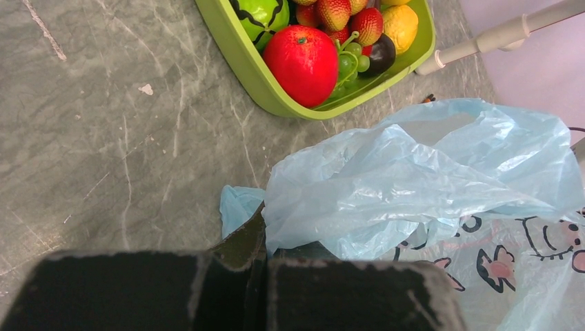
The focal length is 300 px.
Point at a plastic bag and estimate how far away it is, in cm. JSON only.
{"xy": [372, 189], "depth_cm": 9.7}
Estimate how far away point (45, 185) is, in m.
0.23
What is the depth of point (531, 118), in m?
0.13
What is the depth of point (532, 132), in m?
0.12
